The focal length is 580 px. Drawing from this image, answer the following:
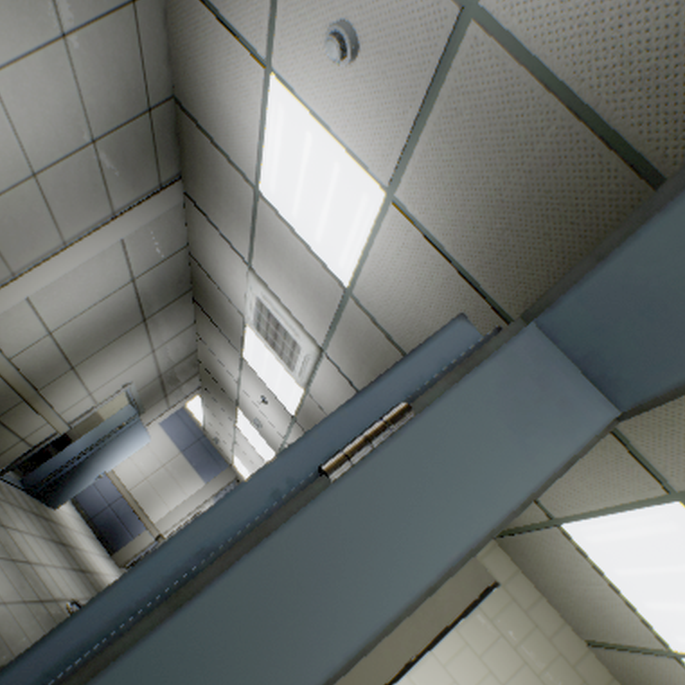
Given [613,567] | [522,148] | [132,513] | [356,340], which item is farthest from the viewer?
[132,513]

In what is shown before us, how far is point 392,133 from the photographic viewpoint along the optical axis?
2.93 m

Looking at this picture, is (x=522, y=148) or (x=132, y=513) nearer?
(x=522, y=148)

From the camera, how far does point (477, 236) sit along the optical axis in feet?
9.42

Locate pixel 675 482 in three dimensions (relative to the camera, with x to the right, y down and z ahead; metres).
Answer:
(1.48, 0.66, 2.76)

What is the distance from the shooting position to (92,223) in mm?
4777

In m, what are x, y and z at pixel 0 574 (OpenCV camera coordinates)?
(-2.97, 2.01, 4.42)

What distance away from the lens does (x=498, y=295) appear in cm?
298

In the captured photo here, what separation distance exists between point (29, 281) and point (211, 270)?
1855mm

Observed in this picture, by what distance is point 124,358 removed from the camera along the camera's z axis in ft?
23.1

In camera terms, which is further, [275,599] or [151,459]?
[151,459]

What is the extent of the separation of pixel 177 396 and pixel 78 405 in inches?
100

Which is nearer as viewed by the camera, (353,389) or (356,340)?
(356,340)

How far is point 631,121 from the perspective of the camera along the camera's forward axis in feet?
6.87

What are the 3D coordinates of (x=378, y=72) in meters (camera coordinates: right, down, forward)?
(0.13, -1.16, 2.79)

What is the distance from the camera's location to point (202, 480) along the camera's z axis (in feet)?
41.1

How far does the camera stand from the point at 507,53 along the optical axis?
2.29m

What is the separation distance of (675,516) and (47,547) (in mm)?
6838

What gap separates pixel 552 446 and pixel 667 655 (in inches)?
141

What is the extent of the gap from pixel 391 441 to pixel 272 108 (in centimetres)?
311

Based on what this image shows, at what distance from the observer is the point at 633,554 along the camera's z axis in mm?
3270

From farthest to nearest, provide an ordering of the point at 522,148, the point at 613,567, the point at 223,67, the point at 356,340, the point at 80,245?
the point at 80,245, the point at 356,340, the point at 223,67, the point at 613,567, the point at 522,148

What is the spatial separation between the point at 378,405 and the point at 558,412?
28cm
